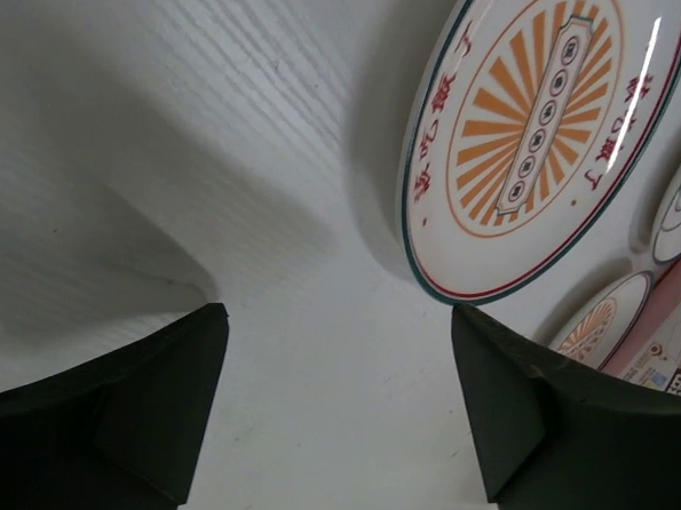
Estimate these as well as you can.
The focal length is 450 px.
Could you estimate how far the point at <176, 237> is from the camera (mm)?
That's 133 mm.
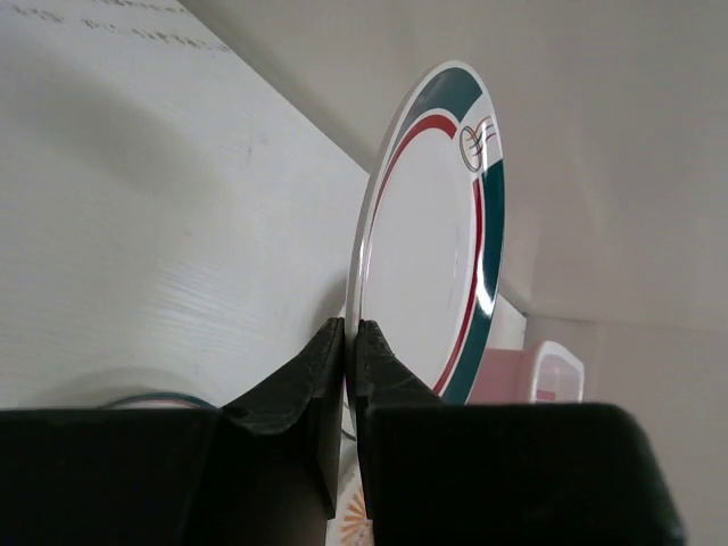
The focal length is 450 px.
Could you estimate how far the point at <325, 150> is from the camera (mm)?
That's 423 mm.
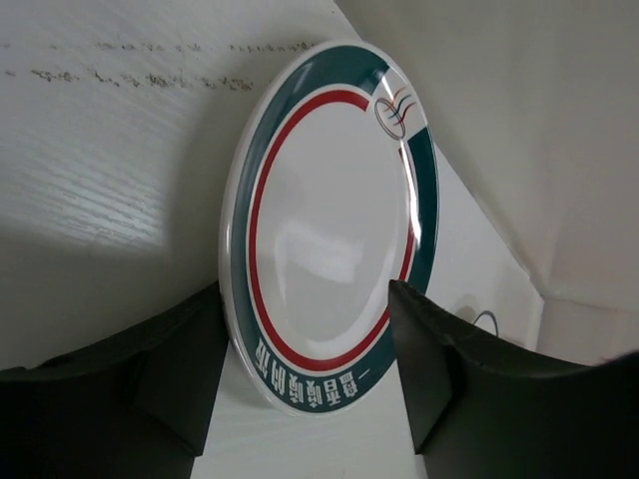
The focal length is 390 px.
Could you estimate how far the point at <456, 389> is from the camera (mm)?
That's 74 mm.
